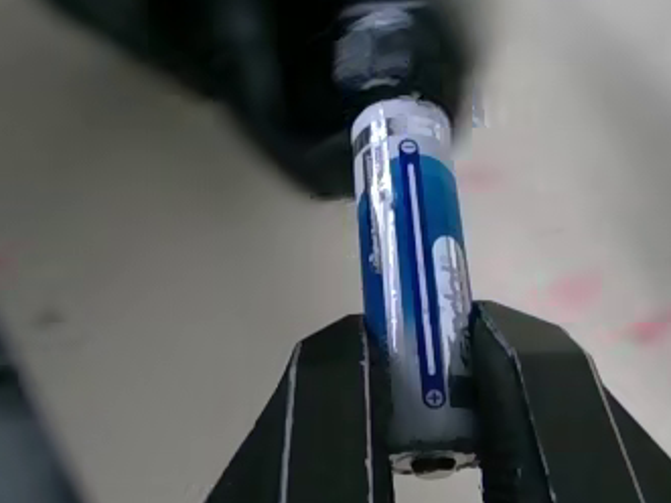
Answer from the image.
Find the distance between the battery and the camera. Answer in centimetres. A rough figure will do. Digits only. 10
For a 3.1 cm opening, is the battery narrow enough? yes
